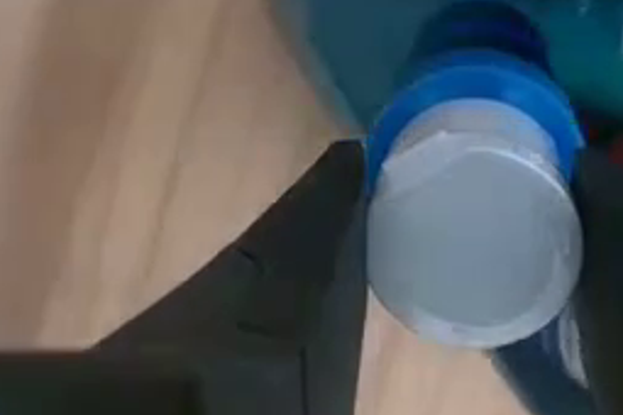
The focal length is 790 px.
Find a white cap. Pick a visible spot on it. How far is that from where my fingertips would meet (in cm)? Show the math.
Where the fingertips would meet: at (483, 234), depth ≈ 10.9 cm
White cap: at (470, 220), depth ≈ 9.3 cm
Ahead = object depth − fingertip depth = 9.3 − 10.9 = -1.6 cm
Right of the fingertips ≈ -0.3 cm
Down from the fingertips ≈ -0.4 cm
Distance = √(ahead² + right² + down²) = √((-1.6)² + (-0.3)² + (-0.4)²) = 1.7 cm
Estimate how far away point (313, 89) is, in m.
0.26
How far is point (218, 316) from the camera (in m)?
0.06
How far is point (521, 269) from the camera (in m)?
0.09
